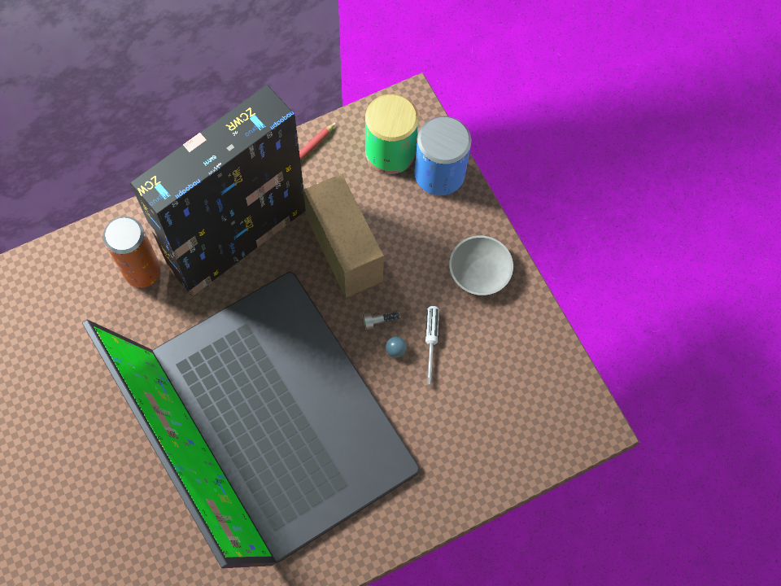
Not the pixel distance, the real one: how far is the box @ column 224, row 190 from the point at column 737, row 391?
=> Roughly 1.45 metres in a straight line.
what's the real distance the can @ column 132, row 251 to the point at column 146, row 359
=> Straight line: 0.14 metres.
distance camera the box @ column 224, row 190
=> The camera is 1.36 metres from the box @ column 224, row 190.
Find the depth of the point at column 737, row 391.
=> 2.40 metres.
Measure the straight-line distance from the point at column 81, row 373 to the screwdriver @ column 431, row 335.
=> Estimated: 0.48 metres.
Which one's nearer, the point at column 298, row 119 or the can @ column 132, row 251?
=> The nearer one is the can @ column 132, row 251.
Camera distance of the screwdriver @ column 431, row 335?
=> Around 1.52 metres.
